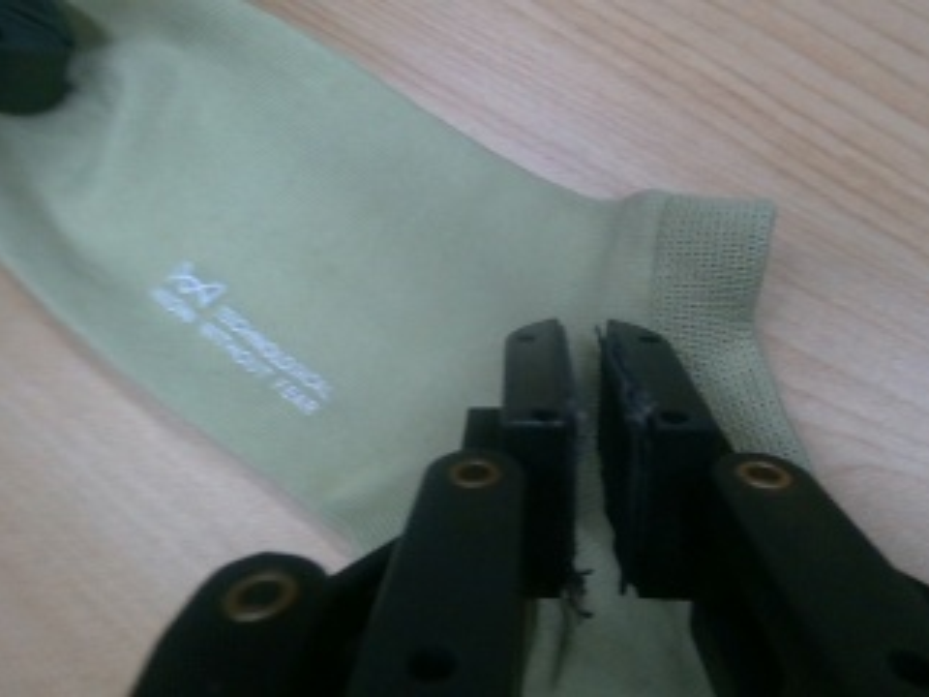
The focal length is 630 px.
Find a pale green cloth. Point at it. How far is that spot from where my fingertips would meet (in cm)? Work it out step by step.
Where the fingertips would meet: at (568, 384), depth ≈ 11.2 cm
Pale green cloth: at (277, 239), depth ≈ 12.6 cm
Ahead = object depth - fingertip depth = 12.6 - 11.2 = 1.4 cm
Right of the fingertips ≈ -5.7 cm
Down from the fingertips ≈ -2.8 cm
Total distance = sqrt(ahead^2 + right^2 + down^2) = sqrt(1.4^2 + (-5.7)^2 + (-2.8)^2) = 6.5 cm
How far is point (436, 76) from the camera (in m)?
0.137
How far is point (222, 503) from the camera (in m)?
0.114
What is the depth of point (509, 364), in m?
0.088
